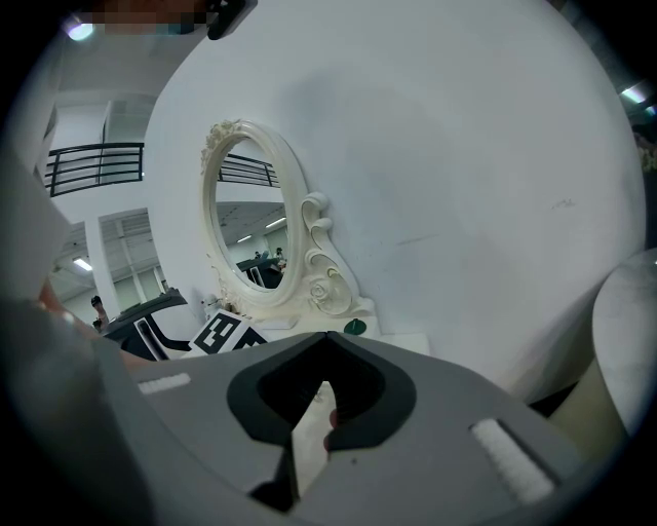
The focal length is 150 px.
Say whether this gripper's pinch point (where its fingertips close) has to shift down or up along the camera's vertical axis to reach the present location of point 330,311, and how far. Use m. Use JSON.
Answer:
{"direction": "down", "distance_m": 0.095}

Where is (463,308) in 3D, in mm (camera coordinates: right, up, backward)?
(336, -125, -307)

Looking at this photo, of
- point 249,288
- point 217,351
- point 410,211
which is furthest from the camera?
point 249,288

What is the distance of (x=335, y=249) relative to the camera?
1.303 ft

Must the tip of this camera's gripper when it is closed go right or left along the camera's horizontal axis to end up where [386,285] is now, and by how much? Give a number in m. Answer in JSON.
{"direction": "right", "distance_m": 0.152}

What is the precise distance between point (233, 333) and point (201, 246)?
0.771 m

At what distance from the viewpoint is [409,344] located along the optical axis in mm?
348

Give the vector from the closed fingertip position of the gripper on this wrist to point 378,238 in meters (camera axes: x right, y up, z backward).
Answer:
(0.122, 0.100, -0.248)

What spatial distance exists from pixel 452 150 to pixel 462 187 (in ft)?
0.261

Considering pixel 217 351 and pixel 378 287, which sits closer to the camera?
pixel 217 351

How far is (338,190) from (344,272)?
0.653 feet

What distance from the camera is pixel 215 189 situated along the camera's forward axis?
56.5 centimetres

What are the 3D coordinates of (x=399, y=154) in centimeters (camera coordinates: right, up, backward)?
(14.9, 21.9, -27.5)

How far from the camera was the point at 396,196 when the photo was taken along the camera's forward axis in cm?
30.9

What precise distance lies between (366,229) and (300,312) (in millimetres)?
326

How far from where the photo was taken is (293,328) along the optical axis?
0.437 m

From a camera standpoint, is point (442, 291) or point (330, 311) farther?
point (330, 311)

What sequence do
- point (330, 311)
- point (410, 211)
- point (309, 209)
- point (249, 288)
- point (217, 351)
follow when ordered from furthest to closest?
1. point (249, 288)
2. point (330, 311)
3. point (309, 209)
4. point (410, 211)
5. point (217, 351)

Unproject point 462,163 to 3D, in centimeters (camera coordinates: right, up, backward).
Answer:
(27.2, 19.4, -22.8)

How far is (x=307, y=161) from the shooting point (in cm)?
35.2

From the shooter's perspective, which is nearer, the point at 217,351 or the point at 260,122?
the point at 217,351

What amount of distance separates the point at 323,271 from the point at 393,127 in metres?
0.372

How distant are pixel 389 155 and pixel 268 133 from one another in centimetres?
32.1

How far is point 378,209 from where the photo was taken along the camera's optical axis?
333 millimetres

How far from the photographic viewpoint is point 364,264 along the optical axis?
38.6 cm

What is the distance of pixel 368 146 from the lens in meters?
0.292

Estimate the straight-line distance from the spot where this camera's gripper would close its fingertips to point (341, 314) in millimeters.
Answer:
317
